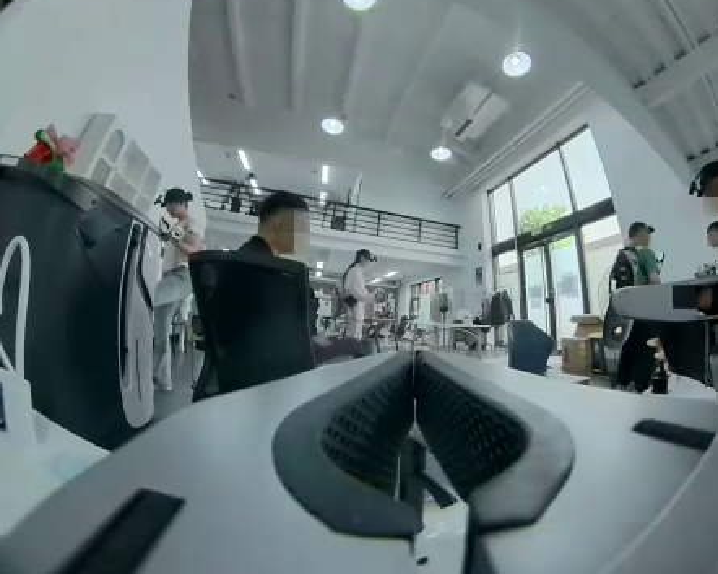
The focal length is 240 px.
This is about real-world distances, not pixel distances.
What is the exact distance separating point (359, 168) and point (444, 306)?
4722 mm

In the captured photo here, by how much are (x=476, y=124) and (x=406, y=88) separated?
1.987 metres

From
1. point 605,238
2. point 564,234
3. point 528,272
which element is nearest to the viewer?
point 605,238

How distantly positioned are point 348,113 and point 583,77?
5.910 metres

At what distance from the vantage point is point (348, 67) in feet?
13.853

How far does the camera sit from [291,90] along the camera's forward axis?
4.971m

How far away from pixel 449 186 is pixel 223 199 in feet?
22.732

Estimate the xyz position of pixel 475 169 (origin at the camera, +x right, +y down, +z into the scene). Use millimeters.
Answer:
(3250, -3289, 5904)

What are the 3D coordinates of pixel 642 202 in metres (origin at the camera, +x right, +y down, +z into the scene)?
(4.361, -1.086, 2.105)

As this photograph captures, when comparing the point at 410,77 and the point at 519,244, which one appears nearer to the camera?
the point at 410,77

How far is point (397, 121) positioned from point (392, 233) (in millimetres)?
3224

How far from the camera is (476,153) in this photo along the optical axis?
5.817 metres

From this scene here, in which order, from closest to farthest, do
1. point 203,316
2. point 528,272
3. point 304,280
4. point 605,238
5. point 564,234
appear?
1. point 304,280
2. point 203,316
3. point 605,238
4. point 564,234
5. point 528,272

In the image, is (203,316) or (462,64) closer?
(203,316)

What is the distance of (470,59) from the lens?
326.8 centimetres

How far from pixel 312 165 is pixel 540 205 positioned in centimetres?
621.0

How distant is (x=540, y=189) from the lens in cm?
451.8

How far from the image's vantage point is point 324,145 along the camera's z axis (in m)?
6.145

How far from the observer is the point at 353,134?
6160 mm

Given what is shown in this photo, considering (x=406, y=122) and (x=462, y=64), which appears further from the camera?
(x=406, y=122)

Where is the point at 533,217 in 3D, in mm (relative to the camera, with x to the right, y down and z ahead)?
(4169, -1559, 4778)

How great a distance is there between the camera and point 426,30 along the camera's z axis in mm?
2971

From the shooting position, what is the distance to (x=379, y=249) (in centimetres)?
709.0
